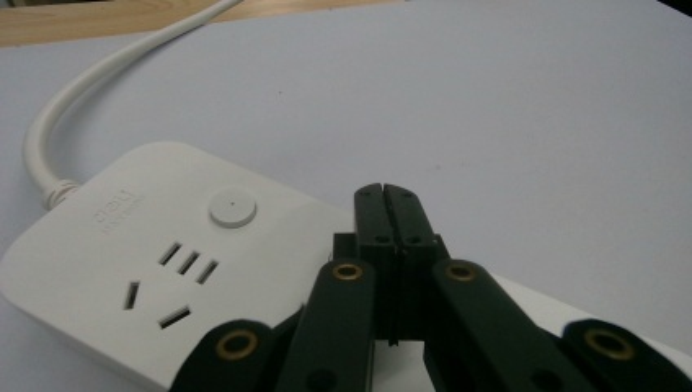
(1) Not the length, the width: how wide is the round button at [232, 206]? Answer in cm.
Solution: 1.4
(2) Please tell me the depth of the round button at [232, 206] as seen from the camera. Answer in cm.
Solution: 11.2
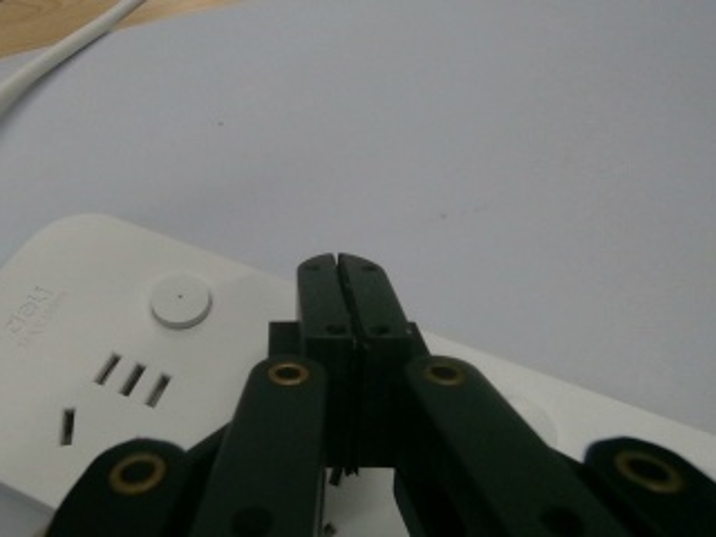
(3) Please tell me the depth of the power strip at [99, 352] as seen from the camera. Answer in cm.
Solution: 11.0
